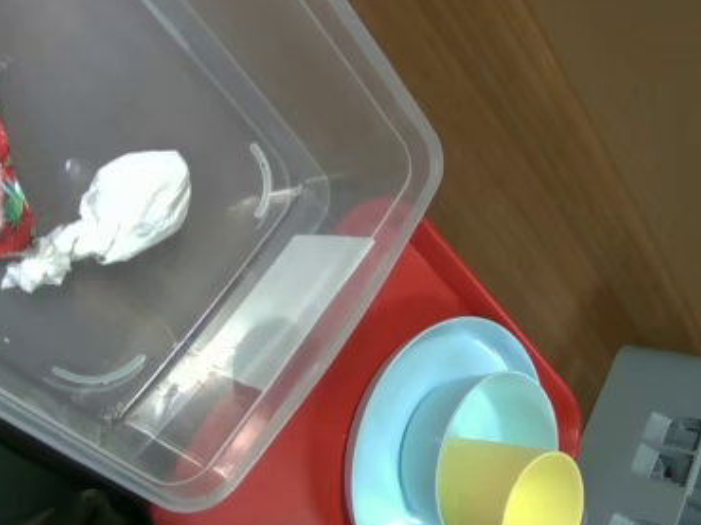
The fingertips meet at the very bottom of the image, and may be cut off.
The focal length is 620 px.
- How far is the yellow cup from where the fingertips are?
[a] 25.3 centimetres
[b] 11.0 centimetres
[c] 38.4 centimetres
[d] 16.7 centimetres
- a
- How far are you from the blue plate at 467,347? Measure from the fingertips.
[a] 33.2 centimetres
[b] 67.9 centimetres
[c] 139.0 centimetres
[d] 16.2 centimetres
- a
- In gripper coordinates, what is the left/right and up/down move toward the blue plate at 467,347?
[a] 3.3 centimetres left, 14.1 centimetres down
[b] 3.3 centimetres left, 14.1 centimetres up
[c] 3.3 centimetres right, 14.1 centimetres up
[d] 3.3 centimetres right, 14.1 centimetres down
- d
